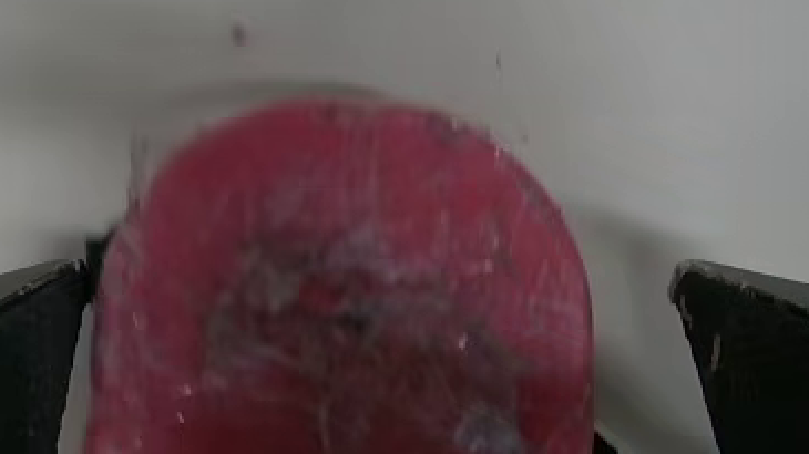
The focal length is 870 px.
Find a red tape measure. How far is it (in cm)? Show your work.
Location: (335, 368)
Edges: (94, 338), (593, 354)
Size in pixels = √((593 - 94)² + (354 - 338)²) = 499 px
Physical size ≈ 5.2 cm
Depth = focal length · physical size / size in pixels = 870 · 5.2 / 499 = 9.1 cm
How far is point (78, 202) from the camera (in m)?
0.111
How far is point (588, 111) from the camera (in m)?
0.119
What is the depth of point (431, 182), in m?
0.092
